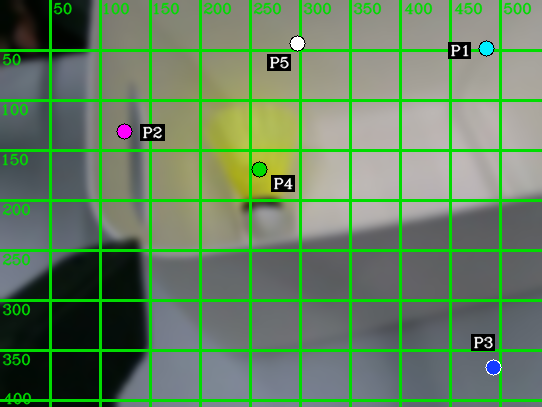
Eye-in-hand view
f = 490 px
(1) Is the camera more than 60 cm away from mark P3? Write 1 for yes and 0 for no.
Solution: 0
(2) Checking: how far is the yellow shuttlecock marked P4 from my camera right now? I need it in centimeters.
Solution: 31.1
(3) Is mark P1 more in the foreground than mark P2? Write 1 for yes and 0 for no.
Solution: 0
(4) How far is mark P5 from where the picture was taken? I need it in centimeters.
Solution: 32.1
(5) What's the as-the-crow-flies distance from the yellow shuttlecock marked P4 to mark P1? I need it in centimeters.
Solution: 18.8
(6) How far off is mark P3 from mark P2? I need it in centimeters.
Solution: 23.6
